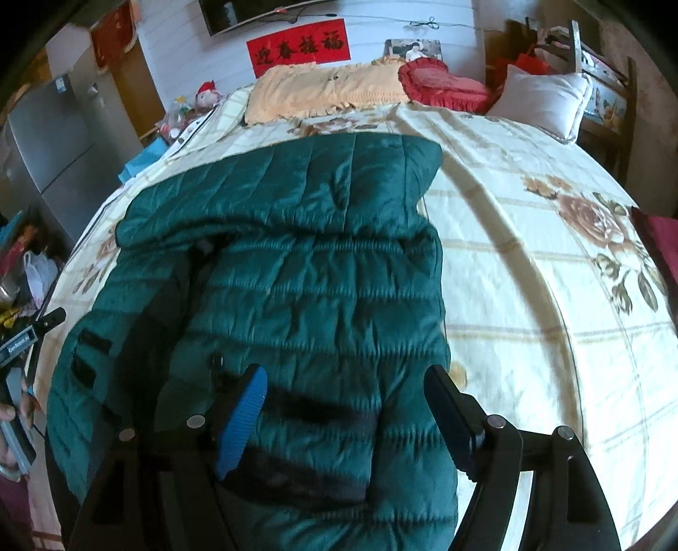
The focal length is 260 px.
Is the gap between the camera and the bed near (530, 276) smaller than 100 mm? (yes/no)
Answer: no
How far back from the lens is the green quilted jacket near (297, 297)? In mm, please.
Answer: roughly 192 mm
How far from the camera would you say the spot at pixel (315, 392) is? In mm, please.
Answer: roughly 146 mm
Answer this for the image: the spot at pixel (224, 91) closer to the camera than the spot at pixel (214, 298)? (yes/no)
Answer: no
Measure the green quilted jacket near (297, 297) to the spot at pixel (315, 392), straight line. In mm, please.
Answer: roughly 75 mm
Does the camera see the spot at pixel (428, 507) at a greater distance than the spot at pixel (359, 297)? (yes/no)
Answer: no
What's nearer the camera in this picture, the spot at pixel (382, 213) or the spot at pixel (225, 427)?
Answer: the spot at pixel (225, 427)
